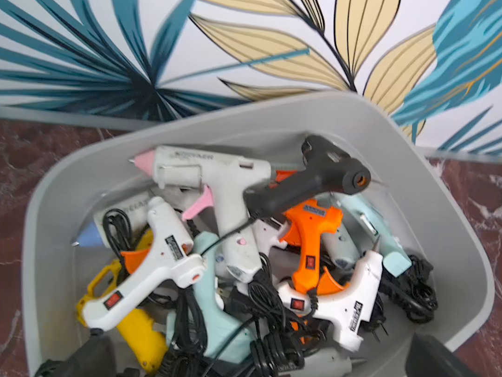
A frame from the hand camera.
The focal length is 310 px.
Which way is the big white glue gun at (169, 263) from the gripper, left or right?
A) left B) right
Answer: A
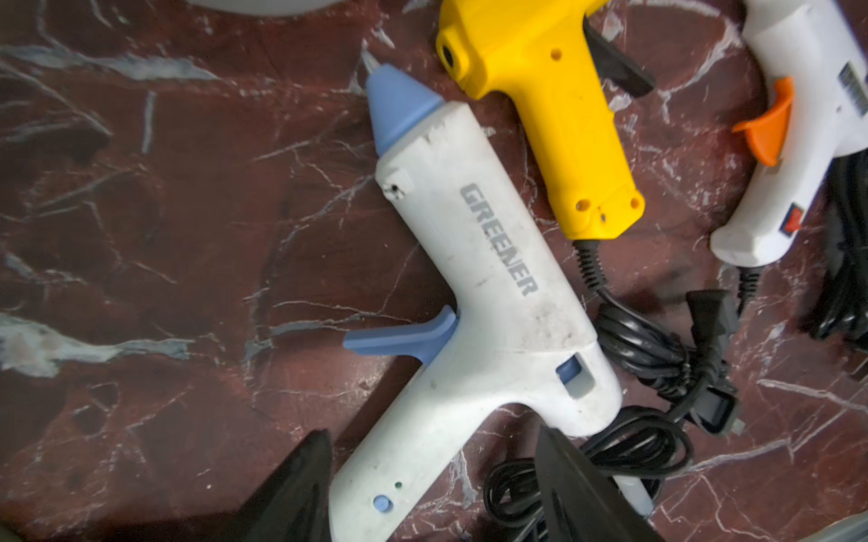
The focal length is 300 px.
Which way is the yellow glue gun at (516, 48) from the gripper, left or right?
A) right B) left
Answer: A
